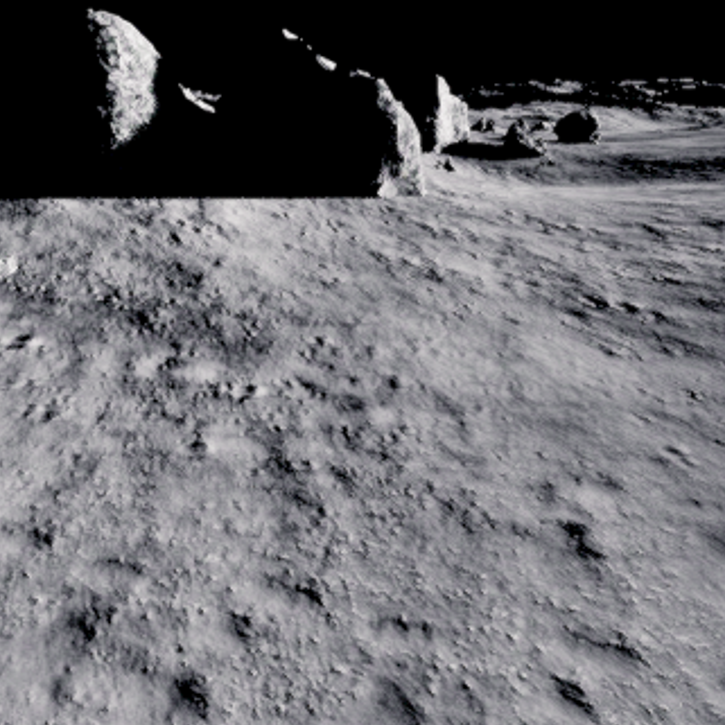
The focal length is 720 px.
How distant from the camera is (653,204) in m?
39.6

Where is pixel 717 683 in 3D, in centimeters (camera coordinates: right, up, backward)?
(416, -377, -823)

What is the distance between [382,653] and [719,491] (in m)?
6.95

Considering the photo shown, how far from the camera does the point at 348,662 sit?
8605mm

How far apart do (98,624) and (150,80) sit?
88.2 ft

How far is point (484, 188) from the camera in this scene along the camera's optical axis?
45.1 metres

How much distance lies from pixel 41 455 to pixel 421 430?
7.02 meters

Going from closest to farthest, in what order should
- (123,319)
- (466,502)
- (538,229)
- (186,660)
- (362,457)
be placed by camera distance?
(186,660) < (466,502) < (362,457) < (123,319) < (538,229)

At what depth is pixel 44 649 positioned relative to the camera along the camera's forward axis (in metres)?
8.67

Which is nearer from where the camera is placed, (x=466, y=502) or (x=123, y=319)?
(x=466, y=502)

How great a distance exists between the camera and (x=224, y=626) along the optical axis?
30.0ft

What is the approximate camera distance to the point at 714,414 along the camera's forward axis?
15.0m

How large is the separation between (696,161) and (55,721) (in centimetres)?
7736

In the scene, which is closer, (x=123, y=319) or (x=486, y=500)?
(x=486, y=500)

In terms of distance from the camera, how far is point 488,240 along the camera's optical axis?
2946cm

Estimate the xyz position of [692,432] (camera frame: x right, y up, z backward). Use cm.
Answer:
(661, -142, -1423)

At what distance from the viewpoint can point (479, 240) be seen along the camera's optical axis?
96.4ft

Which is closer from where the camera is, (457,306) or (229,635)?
(229,635)

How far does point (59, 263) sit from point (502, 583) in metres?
18.0

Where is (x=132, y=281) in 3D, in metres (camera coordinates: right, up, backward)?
(-6.94, 2.42, -22.14)

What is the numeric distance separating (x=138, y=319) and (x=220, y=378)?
4.29 m

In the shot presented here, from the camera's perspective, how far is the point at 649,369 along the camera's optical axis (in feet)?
56.8

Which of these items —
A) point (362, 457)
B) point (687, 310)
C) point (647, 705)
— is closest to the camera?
point (647, 705)
